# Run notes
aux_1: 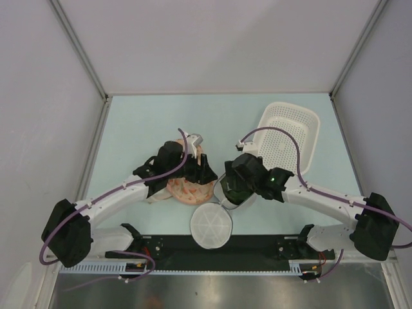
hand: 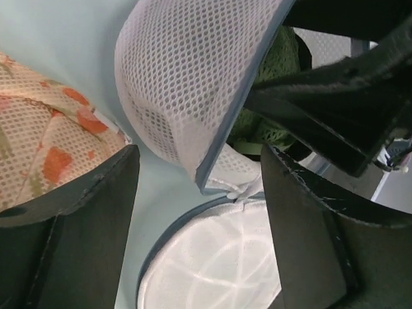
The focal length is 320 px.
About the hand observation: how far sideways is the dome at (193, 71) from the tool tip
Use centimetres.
left 0.4 centimeters
